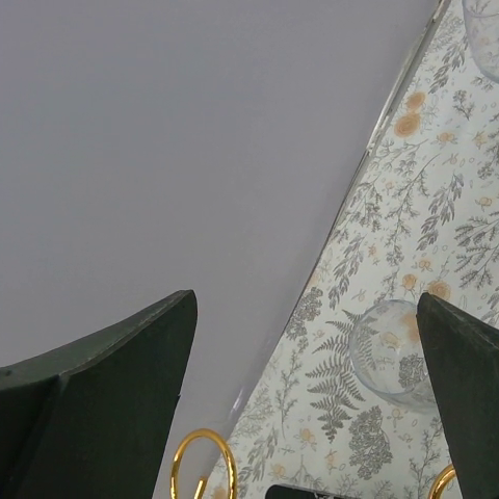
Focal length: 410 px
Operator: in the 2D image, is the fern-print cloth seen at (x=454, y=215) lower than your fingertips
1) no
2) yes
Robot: 1
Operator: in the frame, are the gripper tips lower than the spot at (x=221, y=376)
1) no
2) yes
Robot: 1
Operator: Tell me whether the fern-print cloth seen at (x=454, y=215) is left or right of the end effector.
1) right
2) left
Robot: 1
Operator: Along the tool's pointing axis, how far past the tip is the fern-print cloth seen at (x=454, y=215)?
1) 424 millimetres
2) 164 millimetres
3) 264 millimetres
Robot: 3
